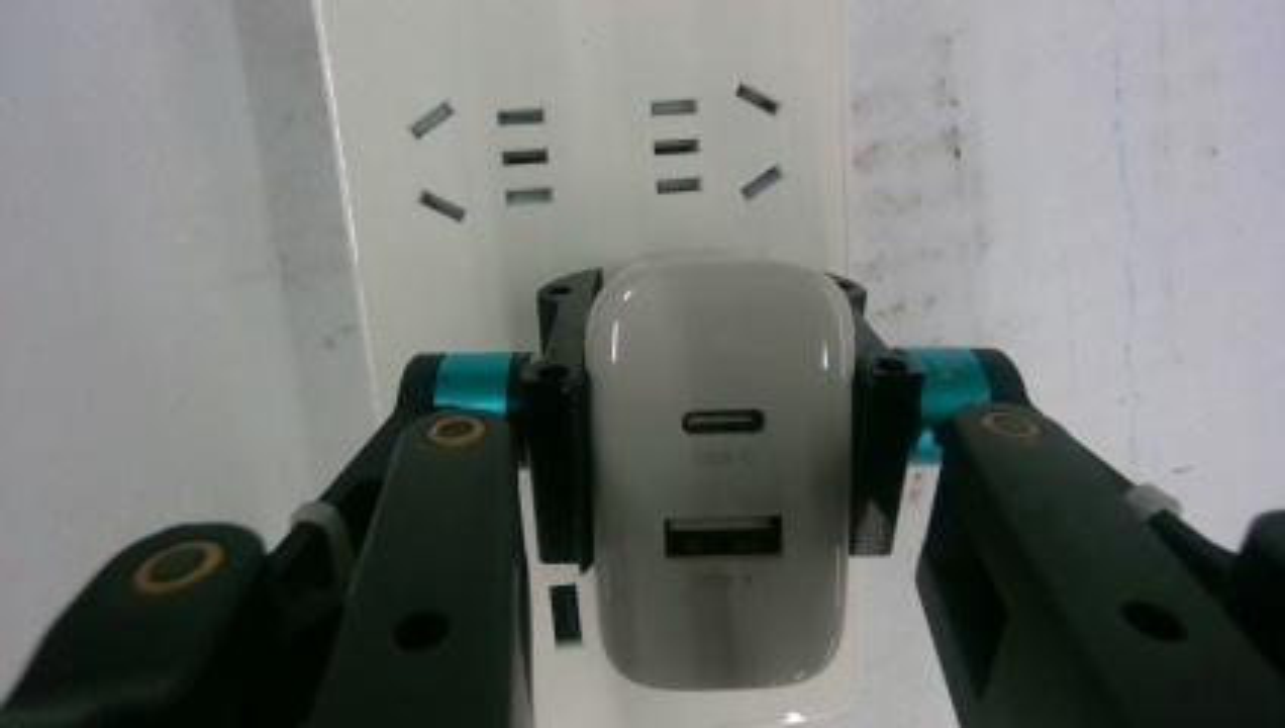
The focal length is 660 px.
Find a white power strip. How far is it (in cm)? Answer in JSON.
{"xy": [574, 134], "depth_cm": 10.9}
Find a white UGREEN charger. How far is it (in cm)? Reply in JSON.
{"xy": [719, 356], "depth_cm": 8.1}
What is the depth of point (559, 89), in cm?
10.7
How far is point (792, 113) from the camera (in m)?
0.11
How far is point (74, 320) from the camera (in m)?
0.13
